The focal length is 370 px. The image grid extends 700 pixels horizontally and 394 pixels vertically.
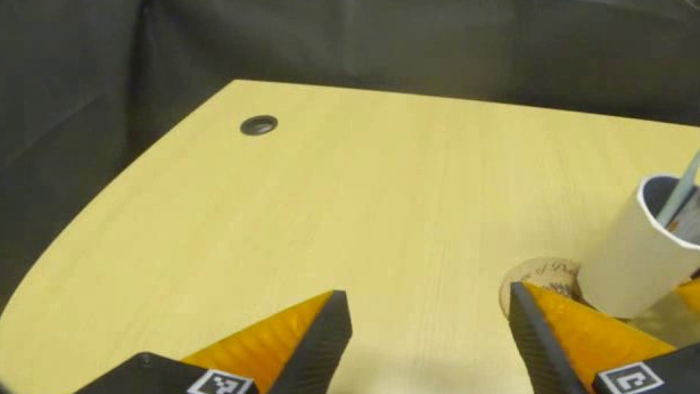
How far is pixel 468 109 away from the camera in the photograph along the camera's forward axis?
53.6 cm

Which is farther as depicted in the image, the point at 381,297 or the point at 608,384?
the point at 381,297

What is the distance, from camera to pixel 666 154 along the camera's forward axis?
0.394 meters

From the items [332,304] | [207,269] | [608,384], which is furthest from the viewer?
[207,269]

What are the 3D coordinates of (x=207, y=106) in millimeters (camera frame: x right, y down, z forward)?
(-250, -162, 577)

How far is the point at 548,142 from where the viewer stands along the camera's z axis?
45.2cm

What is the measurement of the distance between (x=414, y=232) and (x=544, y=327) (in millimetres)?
245

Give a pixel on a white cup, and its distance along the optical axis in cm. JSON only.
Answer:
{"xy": [630, 257], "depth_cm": 19.5}

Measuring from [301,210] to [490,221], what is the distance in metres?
0.197

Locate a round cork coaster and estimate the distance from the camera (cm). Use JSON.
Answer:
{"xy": [538, 272], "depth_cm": 29.3}

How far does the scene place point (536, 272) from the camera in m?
0.294

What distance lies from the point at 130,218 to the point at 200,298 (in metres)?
0.166

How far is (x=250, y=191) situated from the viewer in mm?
414

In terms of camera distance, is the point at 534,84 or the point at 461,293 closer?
the point at 461,293

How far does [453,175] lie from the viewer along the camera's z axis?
1.365ft

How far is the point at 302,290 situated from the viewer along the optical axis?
310 millimetres

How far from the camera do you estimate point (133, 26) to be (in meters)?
0.697

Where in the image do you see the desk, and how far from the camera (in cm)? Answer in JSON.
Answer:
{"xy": [380, 189], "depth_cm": 40.8}

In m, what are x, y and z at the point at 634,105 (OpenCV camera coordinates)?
(0.577, -0.191, 0.556)

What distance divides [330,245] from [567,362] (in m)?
0.276
